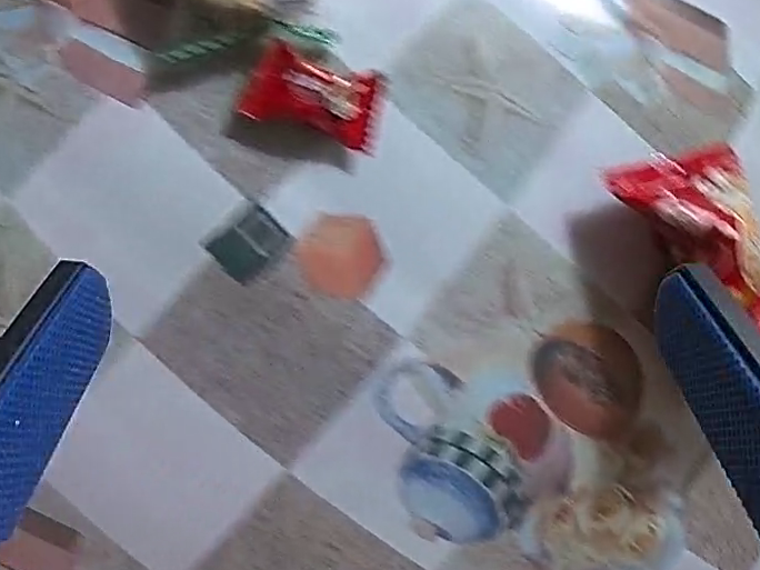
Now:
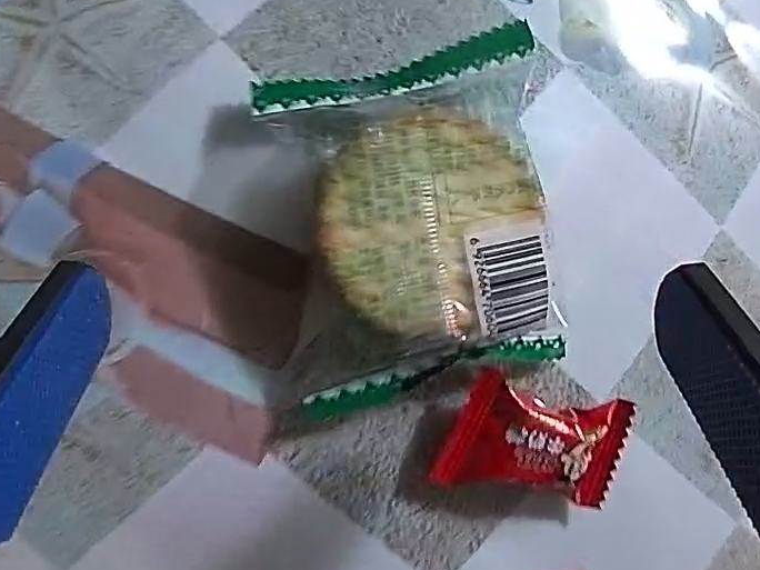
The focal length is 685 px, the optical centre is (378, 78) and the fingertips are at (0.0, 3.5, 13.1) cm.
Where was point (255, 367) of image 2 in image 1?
[139, 49]
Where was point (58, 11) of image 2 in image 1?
out of view
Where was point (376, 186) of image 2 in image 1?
out of view
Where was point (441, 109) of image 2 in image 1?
out of view
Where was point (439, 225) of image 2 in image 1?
out of view
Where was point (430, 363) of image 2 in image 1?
[242, 35]
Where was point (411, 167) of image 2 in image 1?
out of view
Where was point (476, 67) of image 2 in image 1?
out of view
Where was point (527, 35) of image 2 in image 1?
out of view
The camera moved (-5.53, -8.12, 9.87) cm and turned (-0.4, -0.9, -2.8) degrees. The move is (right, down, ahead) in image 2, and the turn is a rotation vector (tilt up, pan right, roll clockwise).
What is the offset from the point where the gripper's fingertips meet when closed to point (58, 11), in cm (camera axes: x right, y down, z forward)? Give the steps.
Match in image 1: out of view, so can't triangulate
Depth: about 15.8 cm
Right of the camera: about -8.0 cm
Down from the camera: about -1.7 cm
Offset = (right, down, depth) - fingertips = (-8.0, -1.7, 15.8) - (0.0, 3.5, 13.1) = (-8.0, -5.2, 2.7) cm
Would closing now pinch that exact spot? no
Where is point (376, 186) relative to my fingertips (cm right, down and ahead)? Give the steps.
Match in image 1: out of view, so can't triangulate
Depth: about 13.8 cm
Right of the camera = (x - centre x) * depth / focal length = (376 - 378) * 13.8 / 685 = 0.0 cm
Down from the camera = (y - centre y) * depth / focal length = (186 - 78) * 13.8 / 685 = 2.2 cm
Offset = (right, down, depth) - fingertips = (0.0, 2.2, 13.8) - (0.0, 3.5, 13.1) = (0.0, -1.3, 0.7) cm
Would closing now pinch that exact spot? maybe
